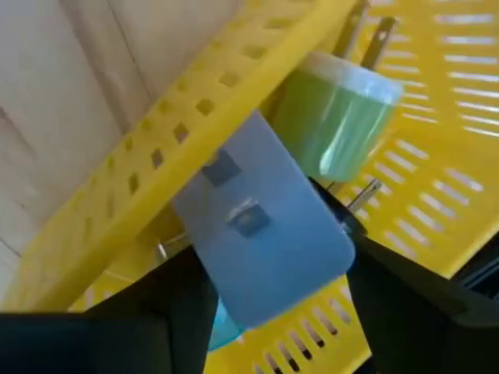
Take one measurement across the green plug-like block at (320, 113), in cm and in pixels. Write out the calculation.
Physical span: about 3.4 cm
Edges: (282, 94), (376, 141)
Span in the image = sqrt((376 - 282)^2 + (141 - 94)^2) = 105 px
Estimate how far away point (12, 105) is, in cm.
8.6
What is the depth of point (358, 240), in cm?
9.8
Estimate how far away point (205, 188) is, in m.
0.076
